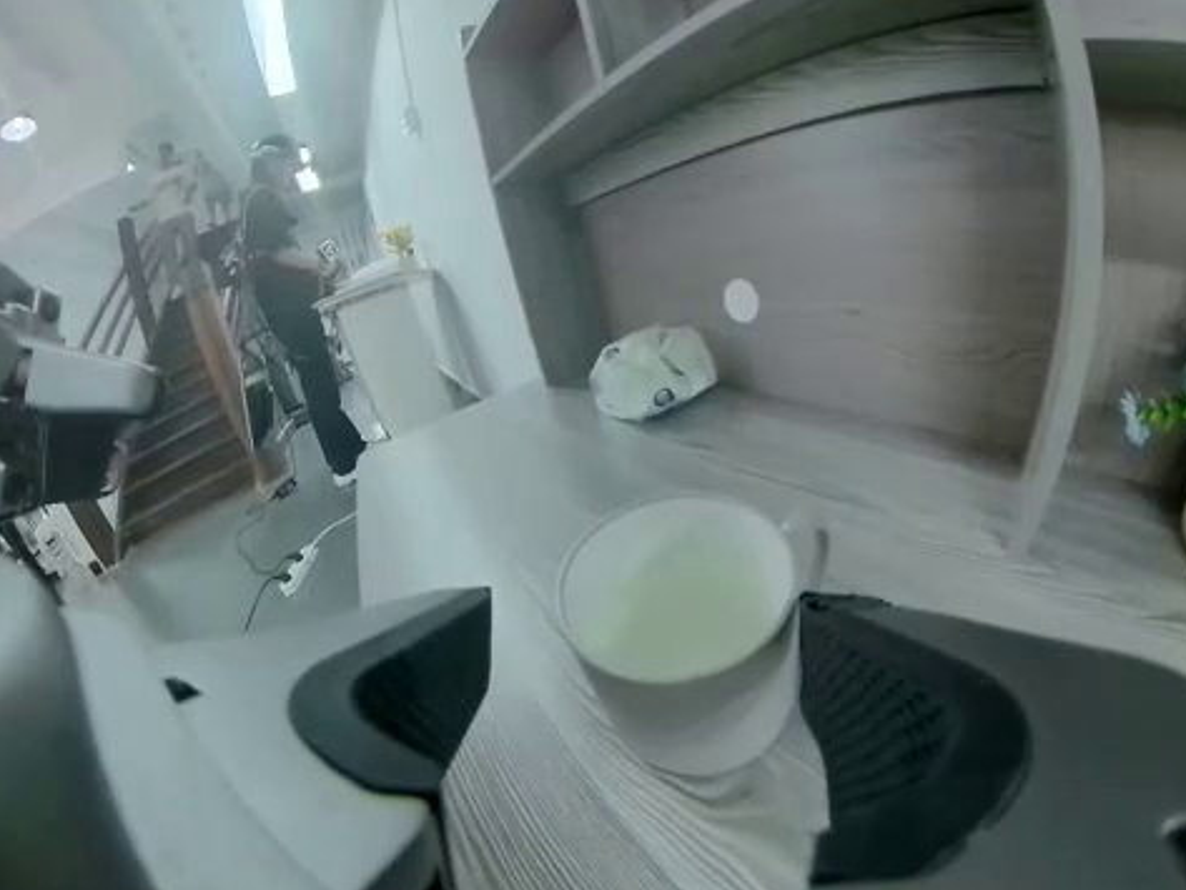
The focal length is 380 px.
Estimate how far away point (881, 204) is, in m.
0.261
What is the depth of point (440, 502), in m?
0.369
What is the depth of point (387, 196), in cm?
222.1
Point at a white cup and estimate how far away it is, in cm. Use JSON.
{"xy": [675, 600], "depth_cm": 11.2}
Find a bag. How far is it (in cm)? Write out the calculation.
Location: (658, 367)
Edges: (592, 395), (709, 348)
Apparent size = √((709 − 592)² + (395 − 348)²) = 126 px
Actual size ≈ 15.7 cm
Distance from the camera = focal length × actual size ÷ apparent size = 380 × 15.7 ÷ 126 = 47.3 cm
